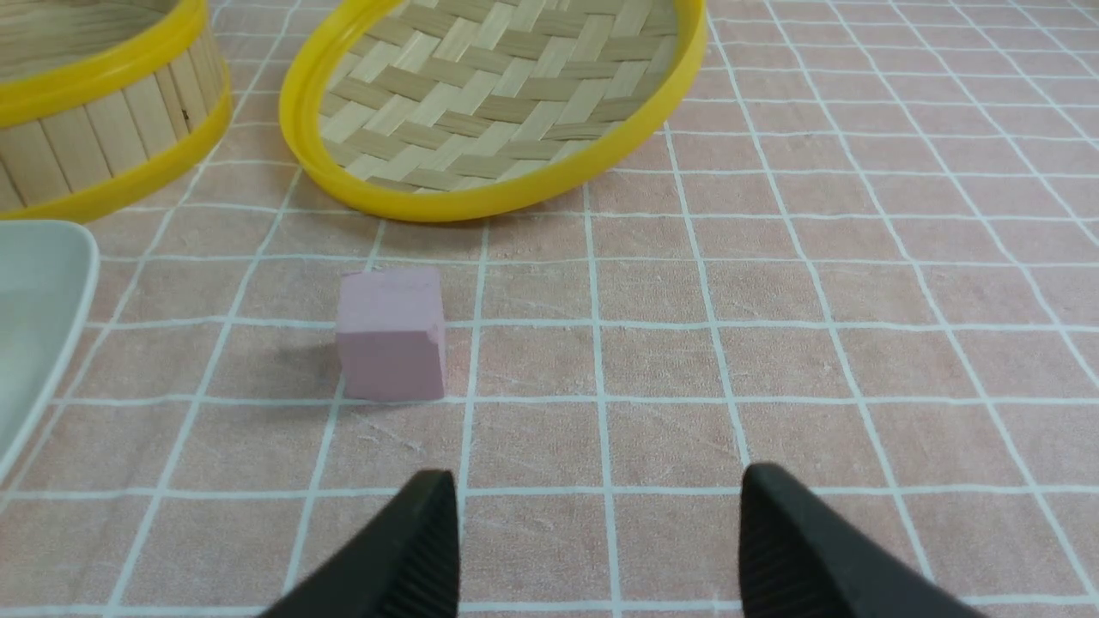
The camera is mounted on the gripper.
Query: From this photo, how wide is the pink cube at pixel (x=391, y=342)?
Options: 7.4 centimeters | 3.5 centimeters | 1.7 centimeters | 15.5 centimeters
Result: 3.5 centimeters
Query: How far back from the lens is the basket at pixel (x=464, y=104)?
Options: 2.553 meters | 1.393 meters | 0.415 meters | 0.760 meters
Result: 0.415 meters
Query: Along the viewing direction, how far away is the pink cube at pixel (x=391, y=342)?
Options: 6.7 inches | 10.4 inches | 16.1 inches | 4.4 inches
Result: 10.4 inches
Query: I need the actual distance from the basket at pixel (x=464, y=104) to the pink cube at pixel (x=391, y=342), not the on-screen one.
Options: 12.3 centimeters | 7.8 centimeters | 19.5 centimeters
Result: 19.5 centimeters
